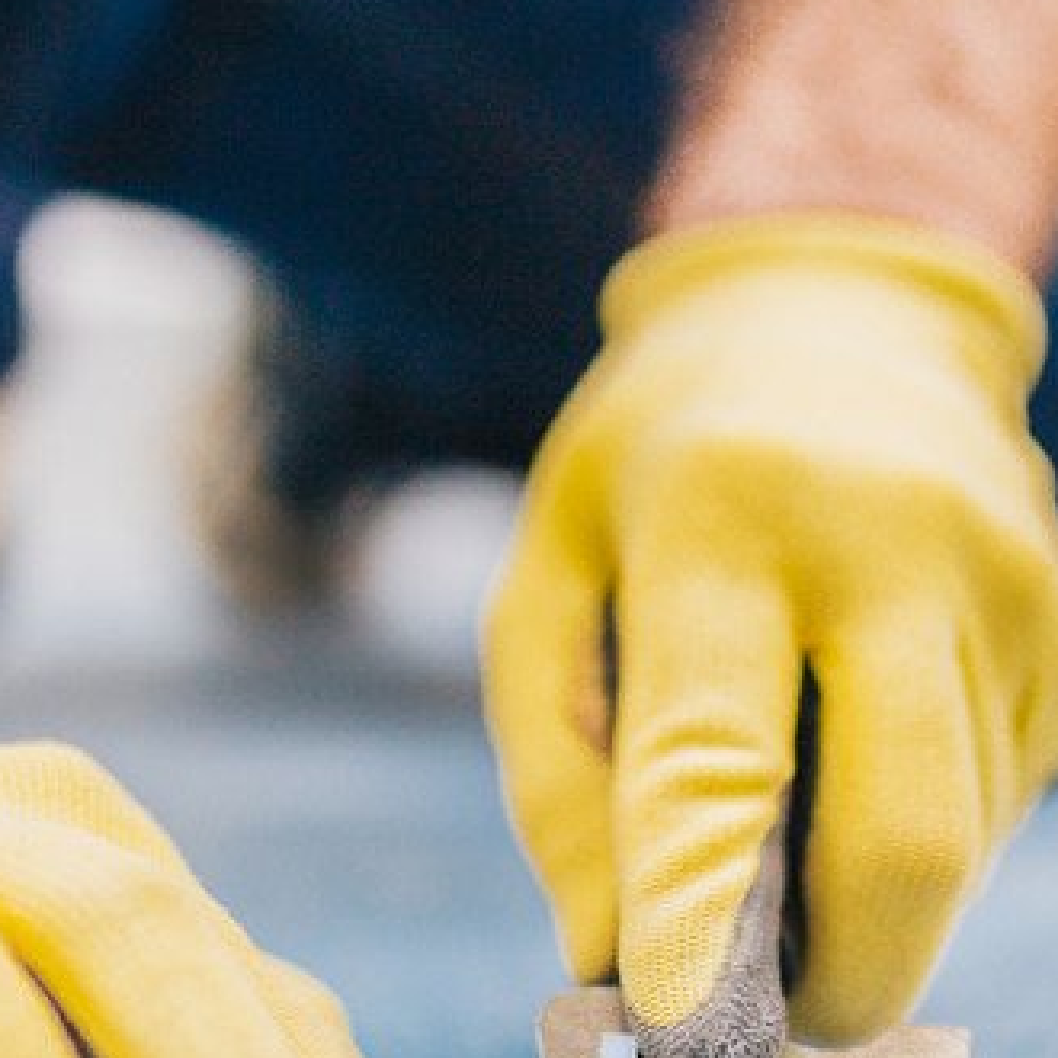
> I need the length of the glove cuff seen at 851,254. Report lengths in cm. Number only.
8.8
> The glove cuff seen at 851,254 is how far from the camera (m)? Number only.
0.515
